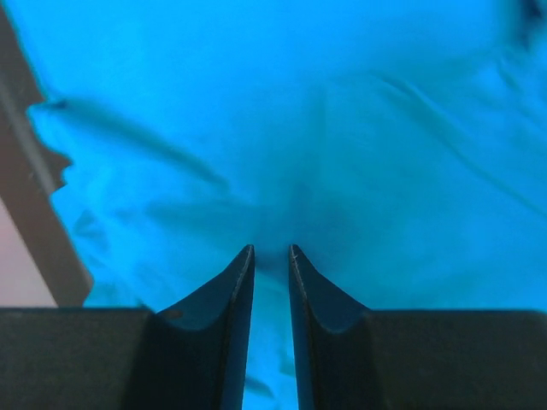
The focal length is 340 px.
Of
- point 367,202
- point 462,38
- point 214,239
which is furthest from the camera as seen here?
point 214,239

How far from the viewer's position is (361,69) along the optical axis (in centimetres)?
13.4

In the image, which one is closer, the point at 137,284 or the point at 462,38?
the point at 462,38

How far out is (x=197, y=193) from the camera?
177mm

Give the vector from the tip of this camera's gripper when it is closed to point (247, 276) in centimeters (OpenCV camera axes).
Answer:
(-0.9, 0.6, -2.2)

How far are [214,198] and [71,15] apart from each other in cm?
12.9

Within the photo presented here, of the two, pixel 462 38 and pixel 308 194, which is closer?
pixel 462 38

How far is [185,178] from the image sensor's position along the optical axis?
6.96 inches

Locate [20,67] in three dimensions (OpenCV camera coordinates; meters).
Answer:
(-0.163, -0.091, 0.214)

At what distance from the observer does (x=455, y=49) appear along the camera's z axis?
0.119 meters

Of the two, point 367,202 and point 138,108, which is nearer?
point 367,202

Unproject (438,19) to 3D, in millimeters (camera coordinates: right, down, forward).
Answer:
(59, -68, 118)

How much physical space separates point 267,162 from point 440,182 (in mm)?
78

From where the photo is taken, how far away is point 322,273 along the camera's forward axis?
0.156 metres

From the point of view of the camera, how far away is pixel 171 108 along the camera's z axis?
177 mm

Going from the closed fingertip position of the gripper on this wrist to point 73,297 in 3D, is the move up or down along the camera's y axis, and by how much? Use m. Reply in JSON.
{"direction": "down", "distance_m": 0.056}

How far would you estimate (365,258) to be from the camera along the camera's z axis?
0.148 meters

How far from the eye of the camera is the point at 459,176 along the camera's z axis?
127mm

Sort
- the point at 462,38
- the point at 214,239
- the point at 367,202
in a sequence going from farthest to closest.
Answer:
the point at 214,239 > the point at 367,202 > the point at 462,38

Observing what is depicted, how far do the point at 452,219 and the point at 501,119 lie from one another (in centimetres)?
4.0

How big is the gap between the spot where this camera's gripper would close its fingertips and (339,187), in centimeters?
4.2

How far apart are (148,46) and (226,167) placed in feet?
0.241

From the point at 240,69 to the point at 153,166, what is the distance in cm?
6.6

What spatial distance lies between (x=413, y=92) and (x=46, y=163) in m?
0.241

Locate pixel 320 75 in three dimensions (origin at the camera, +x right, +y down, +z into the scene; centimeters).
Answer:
(2.0, -5.6, 14.2)

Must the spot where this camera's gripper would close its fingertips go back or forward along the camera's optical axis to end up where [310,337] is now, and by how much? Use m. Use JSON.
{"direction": "back", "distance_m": 0.073}

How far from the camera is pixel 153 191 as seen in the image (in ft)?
0.573
